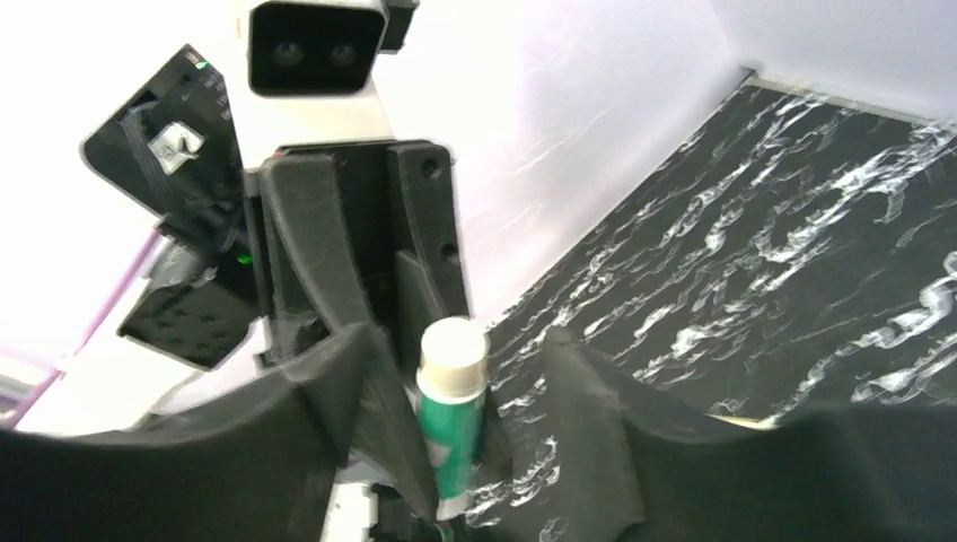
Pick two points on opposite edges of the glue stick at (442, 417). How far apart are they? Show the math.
Physical span ≈ 1.8 cm
Edges: (419, 417), (481, 419)
Span in pixels = √((481 − 419)² + (419 − 417)²) = 62 px
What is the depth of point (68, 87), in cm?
50.8
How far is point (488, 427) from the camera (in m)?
0.156
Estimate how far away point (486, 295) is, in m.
0.815
